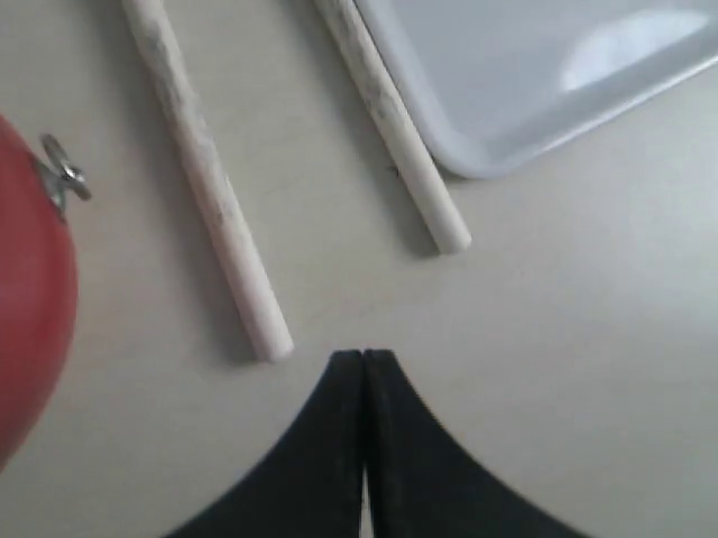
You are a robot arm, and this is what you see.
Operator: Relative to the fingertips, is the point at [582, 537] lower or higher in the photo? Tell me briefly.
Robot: In the photo, the point at [582, 537] appears lower than the fingertips.
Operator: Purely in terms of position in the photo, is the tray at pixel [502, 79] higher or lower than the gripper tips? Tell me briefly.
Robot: In the photo, the tray at pixel [502, 79] appears higher than the gripper tips.
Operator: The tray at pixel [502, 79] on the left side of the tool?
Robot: no
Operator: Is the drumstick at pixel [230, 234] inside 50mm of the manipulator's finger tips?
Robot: no
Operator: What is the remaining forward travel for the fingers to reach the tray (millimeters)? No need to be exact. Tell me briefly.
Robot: 161mm.
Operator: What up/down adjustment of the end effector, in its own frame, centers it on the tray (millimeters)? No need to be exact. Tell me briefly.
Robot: The tray is 54mm up.
